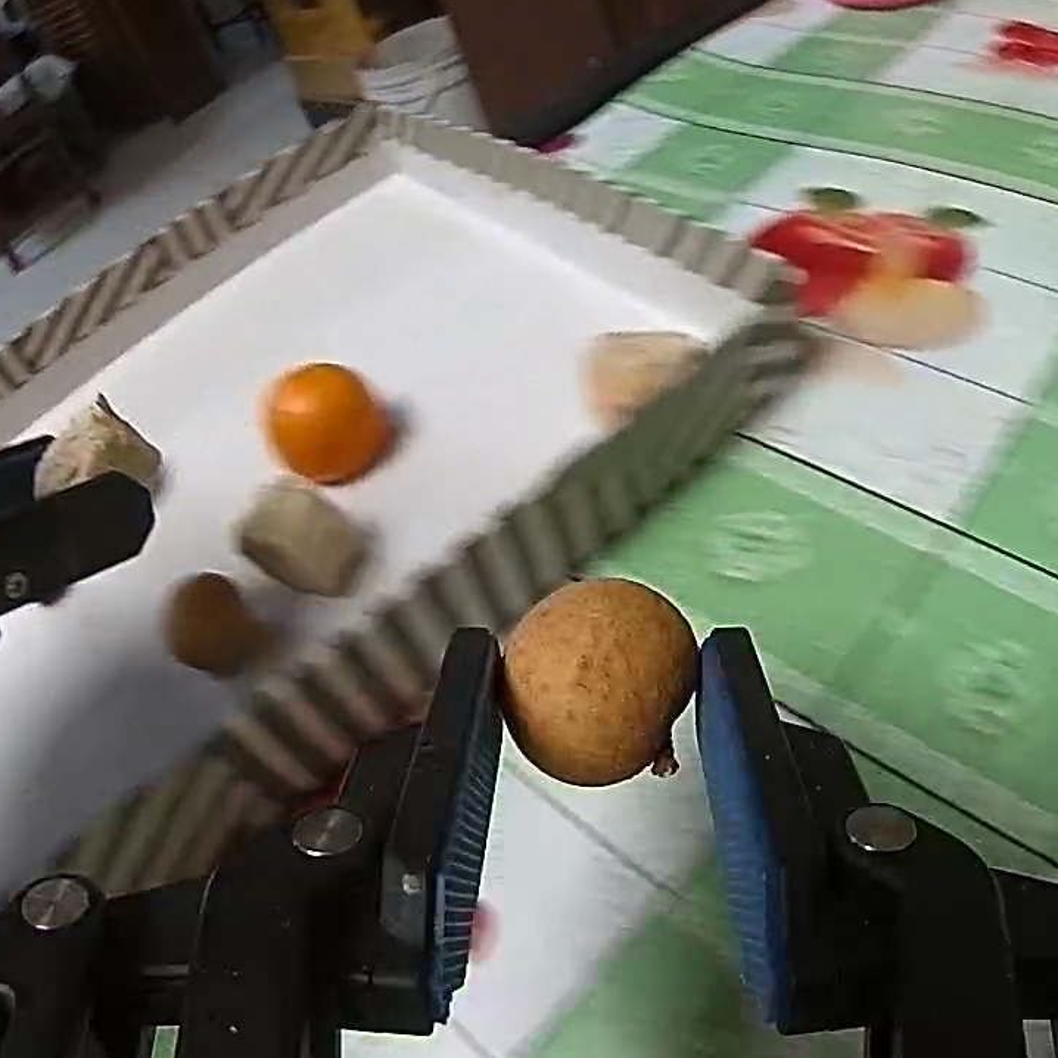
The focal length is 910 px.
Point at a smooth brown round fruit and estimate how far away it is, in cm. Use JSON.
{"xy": [601, 702], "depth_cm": 10.8}
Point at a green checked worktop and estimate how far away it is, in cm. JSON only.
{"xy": [1018, 709], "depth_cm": 16.6}
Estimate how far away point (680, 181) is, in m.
0.346
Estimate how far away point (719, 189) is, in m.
0.335
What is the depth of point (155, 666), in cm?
22.5
